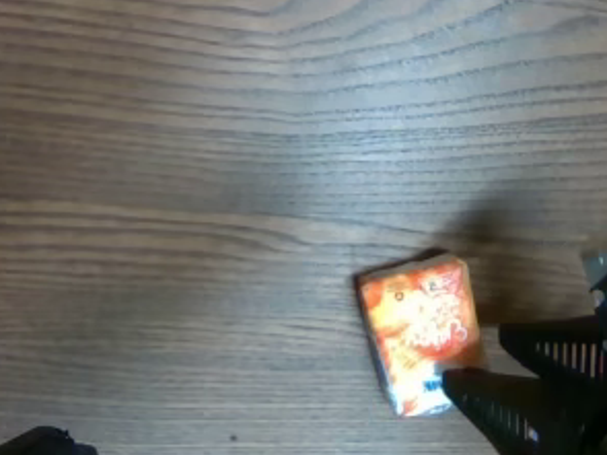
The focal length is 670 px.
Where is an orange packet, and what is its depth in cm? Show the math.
Pixel: (416, 295)
Opposite edges: (409, 263), (442, 408)
Span in the image = √((442 − 409)² + (408 − 263)²) = 149 px
Actual span ≈ 7.7 cm
Distance from the camera = focal length × actual span ÷ span in the image = 670 × 7.7 ÷ 149 = 34.6 cm
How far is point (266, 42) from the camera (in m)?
0.319
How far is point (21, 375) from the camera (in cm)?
31.4
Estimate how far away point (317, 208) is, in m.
0.337
